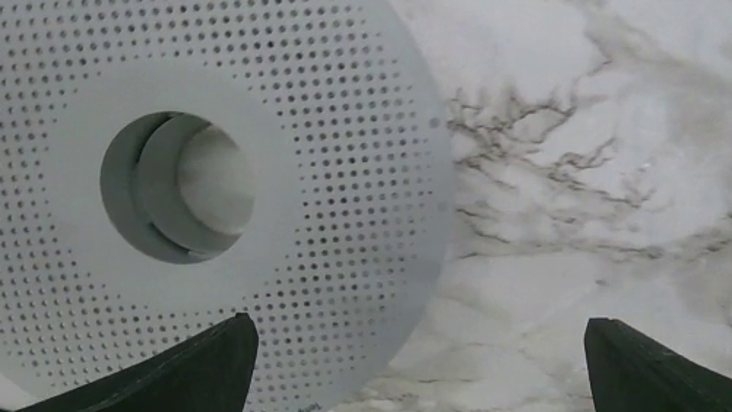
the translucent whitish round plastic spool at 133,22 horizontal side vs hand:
left
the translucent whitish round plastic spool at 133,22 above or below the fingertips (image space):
above
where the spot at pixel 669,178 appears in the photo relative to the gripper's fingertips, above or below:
above
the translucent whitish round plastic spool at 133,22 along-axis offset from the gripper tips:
0.103 m
